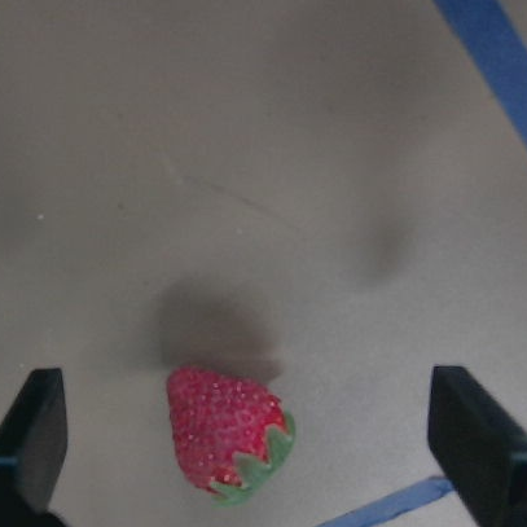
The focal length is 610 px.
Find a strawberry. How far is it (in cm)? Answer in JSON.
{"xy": [232, 429], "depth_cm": 14.9}
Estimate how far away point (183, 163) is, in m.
0.142
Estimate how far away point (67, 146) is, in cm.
14.3
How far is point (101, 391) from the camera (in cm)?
17.6
